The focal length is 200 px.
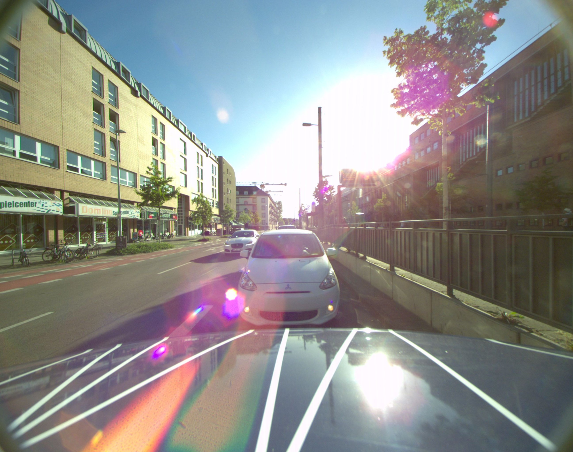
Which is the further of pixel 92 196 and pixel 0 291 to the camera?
pixel 92 196

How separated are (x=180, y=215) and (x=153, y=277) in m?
30.7

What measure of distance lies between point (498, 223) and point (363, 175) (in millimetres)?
29854

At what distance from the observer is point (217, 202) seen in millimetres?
51345

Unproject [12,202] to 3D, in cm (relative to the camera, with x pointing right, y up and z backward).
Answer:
(-1688, 157, -1236)

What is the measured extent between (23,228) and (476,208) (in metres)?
47.7

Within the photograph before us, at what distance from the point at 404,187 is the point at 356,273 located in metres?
52.1

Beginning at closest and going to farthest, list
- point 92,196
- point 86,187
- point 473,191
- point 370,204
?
point 86,187 < point 92,196 < point 473,191 < point 370,204

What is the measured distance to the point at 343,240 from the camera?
23.9 feet

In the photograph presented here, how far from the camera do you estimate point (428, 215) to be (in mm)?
40392

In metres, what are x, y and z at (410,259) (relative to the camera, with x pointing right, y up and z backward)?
(2.02, -0.51, -3.31)

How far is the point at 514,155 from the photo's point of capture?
23936 millimetres

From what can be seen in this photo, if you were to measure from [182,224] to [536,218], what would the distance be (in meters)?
47.2

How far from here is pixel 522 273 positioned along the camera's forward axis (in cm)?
170

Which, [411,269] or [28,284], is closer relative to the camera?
[411,269]

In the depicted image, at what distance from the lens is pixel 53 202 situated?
14.5 meters

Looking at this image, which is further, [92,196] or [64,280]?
[92,196]

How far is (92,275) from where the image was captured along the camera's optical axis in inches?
320

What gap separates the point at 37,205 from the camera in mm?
13556

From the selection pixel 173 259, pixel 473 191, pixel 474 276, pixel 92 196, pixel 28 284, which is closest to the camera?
pixel 474 276

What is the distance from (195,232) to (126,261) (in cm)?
2903

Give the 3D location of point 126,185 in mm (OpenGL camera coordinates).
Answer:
(-17469, 4632, -21835)

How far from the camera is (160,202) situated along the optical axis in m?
18.1
